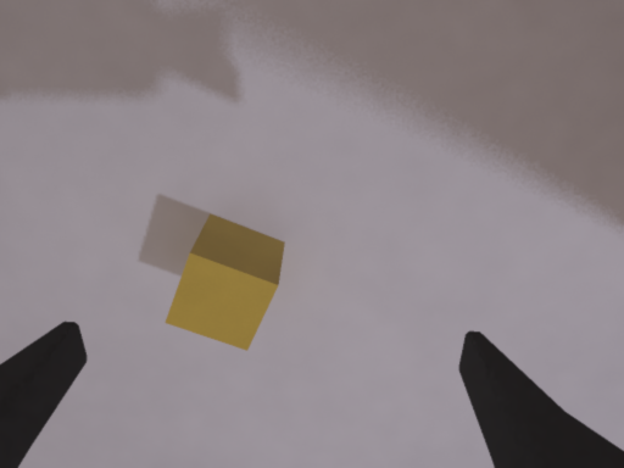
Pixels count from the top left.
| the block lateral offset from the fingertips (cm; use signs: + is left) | 3 |
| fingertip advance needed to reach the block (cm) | 8 |
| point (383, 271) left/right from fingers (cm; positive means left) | -4 |
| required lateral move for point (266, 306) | left |
